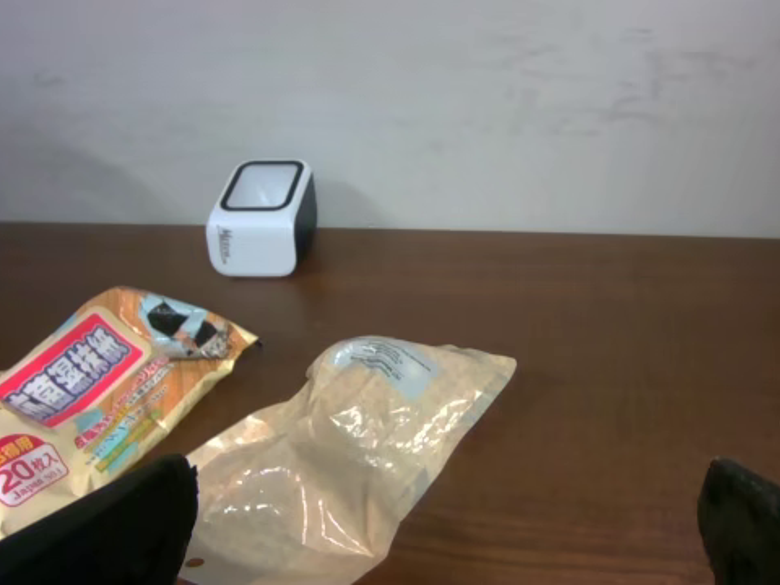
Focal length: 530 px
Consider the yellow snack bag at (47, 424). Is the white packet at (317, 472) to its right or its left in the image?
Right
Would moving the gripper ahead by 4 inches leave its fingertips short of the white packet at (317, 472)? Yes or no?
Yes
